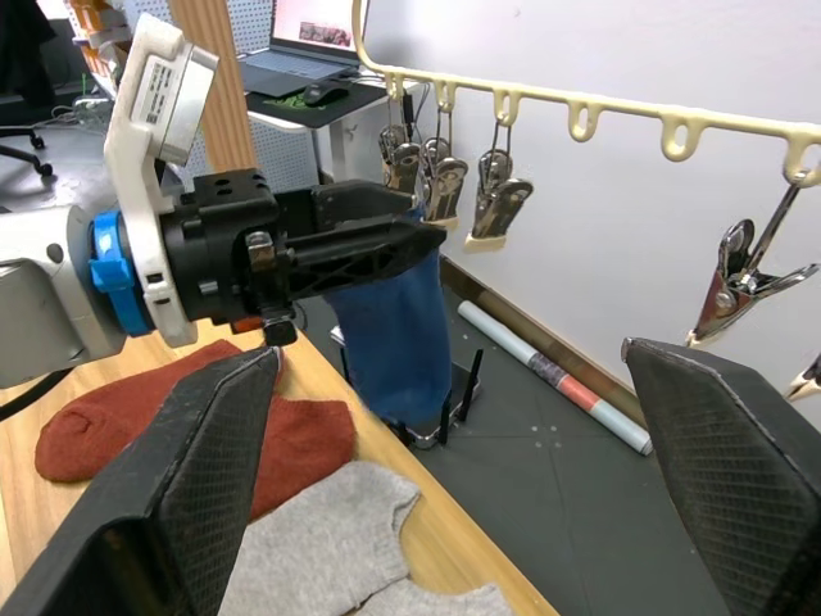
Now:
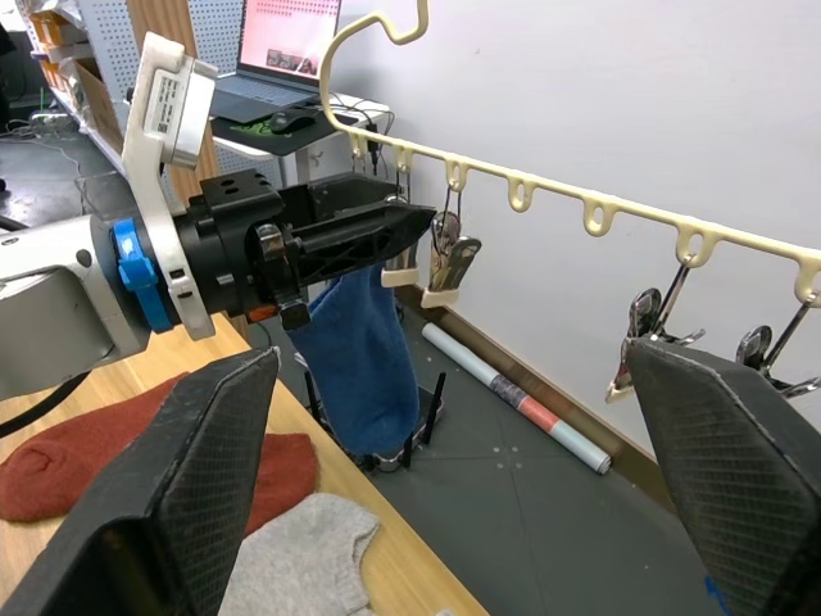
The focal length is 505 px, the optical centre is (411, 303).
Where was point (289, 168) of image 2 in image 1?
[322, 143]
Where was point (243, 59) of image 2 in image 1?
[276, 34]
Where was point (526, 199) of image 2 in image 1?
[590, 125]
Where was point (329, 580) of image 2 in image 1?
[367, 549]
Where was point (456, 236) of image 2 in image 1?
[506, 177]
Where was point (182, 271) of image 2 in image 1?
moved
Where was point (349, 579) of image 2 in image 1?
[389, 548]
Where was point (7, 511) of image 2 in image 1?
[49, 471]
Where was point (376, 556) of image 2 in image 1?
[416, 526]
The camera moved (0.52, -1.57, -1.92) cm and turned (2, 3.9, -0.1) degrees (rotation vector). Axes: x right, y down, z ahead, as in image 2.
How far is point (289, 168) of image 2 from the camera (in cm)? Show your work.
In image 1: (322, 143)
Lens distortion: small
Corrected for the turn = (322, 143) rotated by (-2, -3.9, 0.1) degrees = (287, 160)
Parallax in y = 160 - 168 = -8 px, too small to triangulate
Depth by eye ~ 104.0 cm
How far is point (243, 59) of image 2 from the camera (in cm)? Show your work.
In image 1: (276, 34)
Lens distortion: small
Corrected for the turn = (276, 34) rotated by (-2, -3.9, 0.1) degrees = (242, 51)
Parallax in y = 51 - 59 = -8 px, too small to triangulate
Depth by eye ~ 138.0 cm
